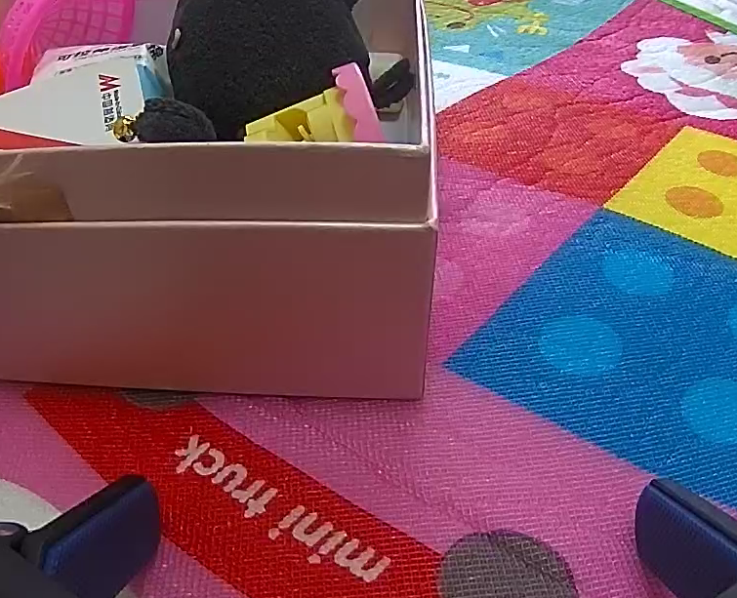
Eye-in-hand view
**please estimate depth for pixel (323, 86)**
8.9 in.

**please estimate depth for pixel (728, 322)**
7.5 in.

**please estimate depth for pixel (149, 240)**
5.4 in.

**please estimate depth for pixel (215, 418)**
6.6 in.

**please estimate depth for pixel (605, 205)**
9.6 in.

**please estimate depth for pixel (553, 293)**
8.0 in.

